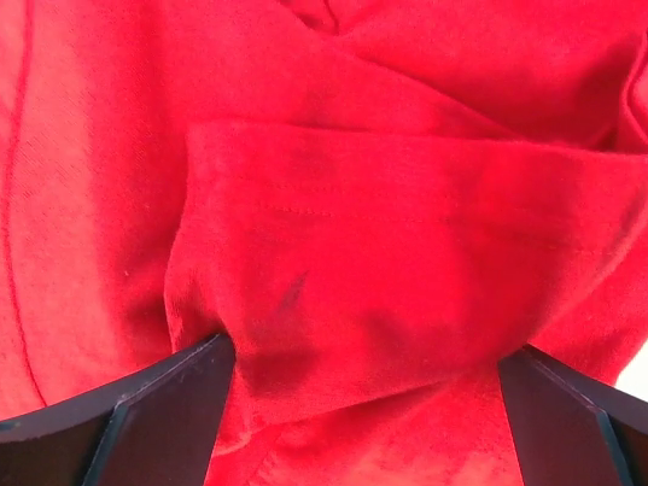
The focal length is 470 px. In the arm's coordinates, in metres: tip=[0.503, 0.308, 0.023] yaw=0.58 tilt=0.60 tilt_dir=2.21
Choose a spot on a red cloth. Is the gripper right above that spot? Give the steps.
Red cloth: pixel (396, 192)
Where the gripper would land: (361, 345)
Gap right in the image ≈ 0.010 m
Gap up in the image ≈ 0.048 m
Image right, in the arm's axes = (cos(yaw), sin(yaw)) = (cos(0.58), sin(0.58)) = (0.836, 0.548)
Image up, in the arm's axes = (-sin(yaw), cos(yaw)) = (-0.548, 0.836)
Move = gap right × image right + gap up × image up = 0.010 × (0.836, 0.548) + 0.048 × (-0.548, 0.836) = (-0.018, 0.046) m
Goal = tip + move = (0.503, 0.308) + (-0.018, 0.046) = (0.485, 0.354) m
Distance to move = √((-0.018)² + 0.046²) = 0.049 m
Lined up (within 0.02 m)? 0.049 ≥ 0.02, so no
